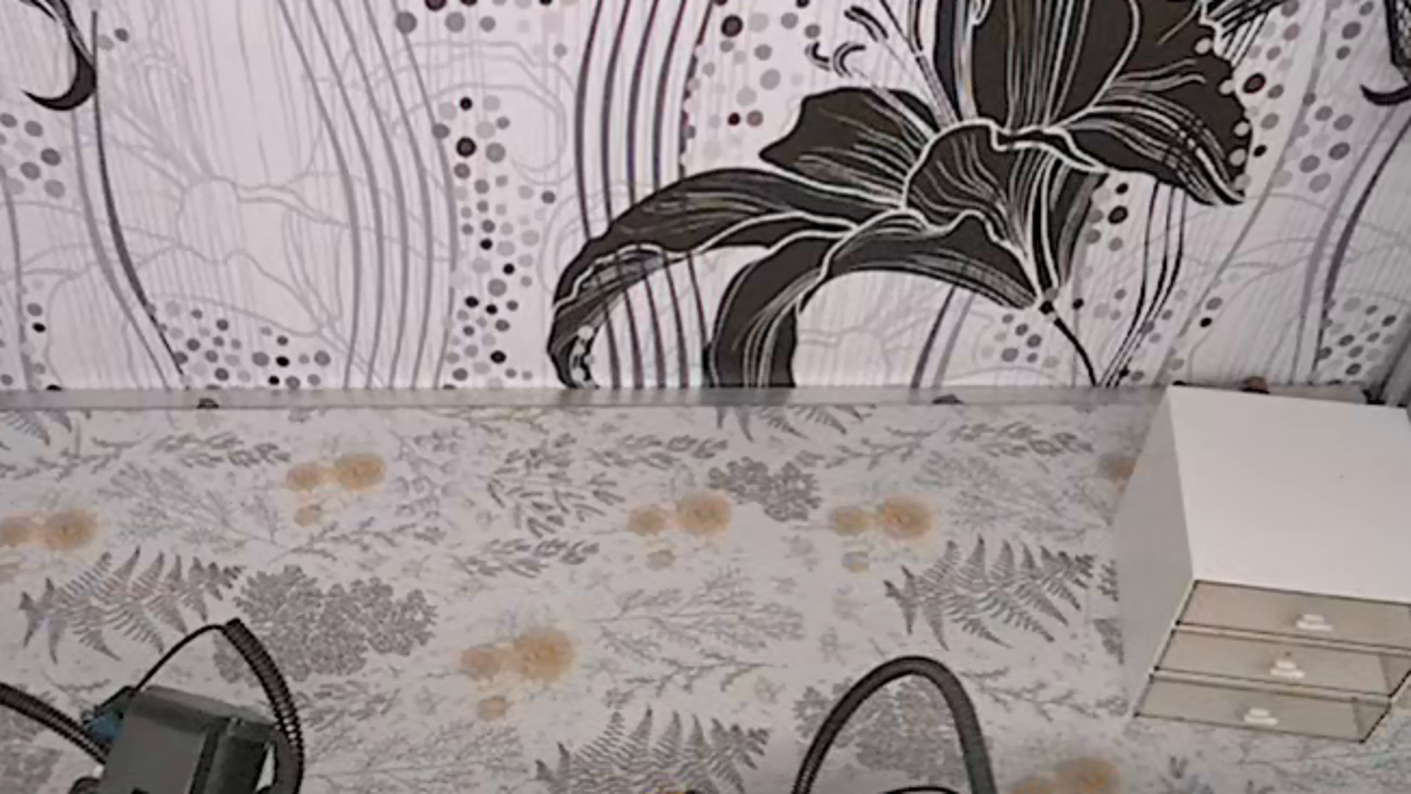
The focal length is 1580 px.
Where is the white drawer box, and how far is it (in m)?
(1301, 583), 0.926 m
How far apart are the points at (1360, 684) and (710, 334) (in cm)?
52.4
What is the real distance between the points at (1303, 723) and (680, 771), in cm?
40.0
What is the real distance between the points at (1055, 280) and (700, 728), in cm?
45.6
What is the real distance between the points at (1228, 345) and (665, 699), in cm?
55.4
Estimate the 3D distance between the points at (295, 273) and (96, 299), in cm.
15.7
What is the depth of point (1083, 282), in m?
1.20
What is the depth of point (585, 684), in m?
1.07
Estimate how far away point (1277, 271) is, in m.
1.20
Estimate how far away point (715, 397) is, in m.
1.27
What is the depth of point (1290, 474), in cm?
99.9
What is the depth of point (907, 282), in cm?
120.5
